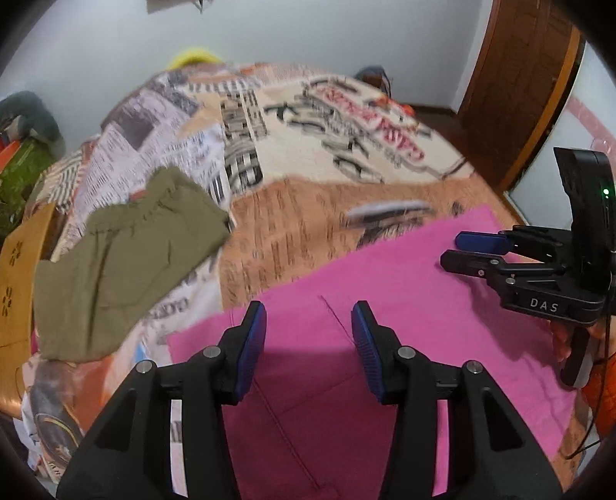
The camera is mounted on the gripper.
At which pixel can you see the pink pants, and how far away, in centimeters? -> <404, 308>, 15 centimetres
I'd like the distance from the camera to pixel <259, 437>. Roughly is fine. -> 8 centimetres.
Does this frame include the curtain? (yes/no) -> No.
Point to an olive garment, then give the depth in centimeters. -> <127, 262>, 22 centimetres
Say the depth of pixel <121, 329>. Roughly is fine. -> 18 centimetres.
